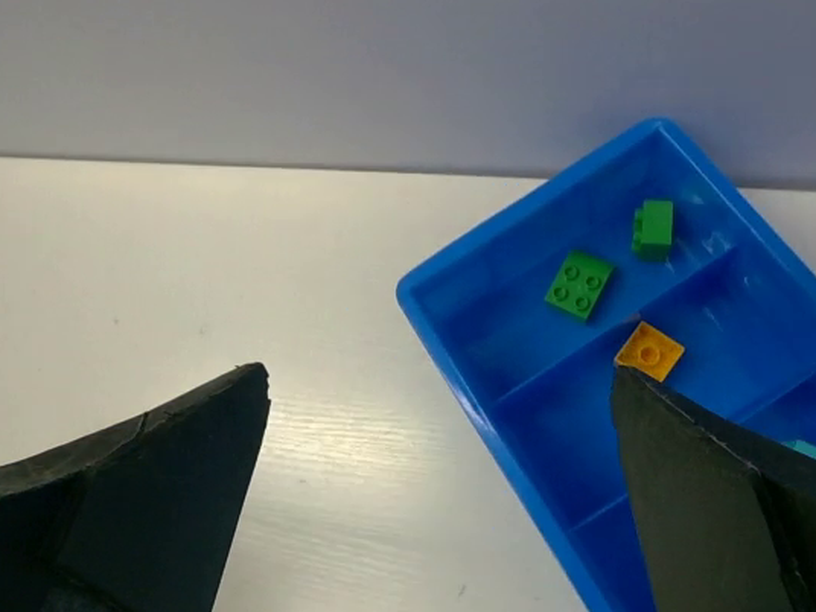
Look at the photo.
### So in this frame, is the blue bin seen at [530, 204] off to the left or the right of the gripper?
right

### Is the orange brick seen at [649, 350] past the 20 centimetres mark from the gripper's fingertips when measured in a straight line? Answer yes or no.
yes

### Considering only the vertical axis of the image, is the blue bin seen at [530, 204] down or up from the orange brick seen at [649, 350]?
up

